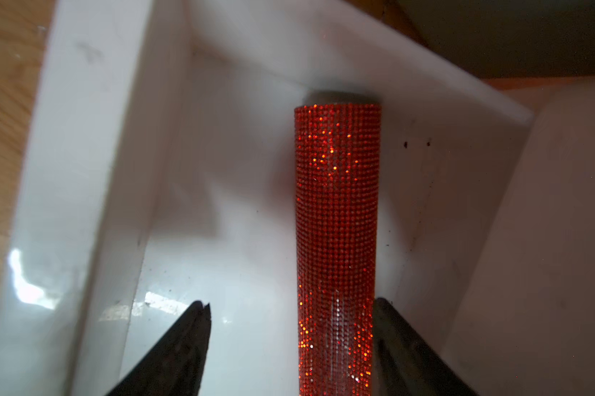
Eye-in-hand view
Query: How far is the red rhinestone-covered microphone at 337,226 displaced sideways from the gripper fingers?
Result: right: 2.0 cm
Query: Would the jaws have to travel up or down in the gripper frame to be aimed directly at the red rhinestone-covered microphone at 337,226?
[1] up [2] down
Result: 1
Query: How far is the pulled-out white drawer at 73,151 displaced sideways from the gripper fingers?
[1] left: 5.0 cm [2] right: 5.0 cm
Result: 1
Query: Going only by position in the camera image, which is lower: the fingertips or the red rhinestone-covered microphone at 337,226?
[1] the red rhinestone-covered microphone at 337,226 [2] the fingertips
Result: 2
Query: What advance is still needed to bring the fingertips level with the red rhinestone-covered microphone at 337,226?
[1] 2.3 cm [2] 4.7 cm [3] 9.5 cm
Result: 1
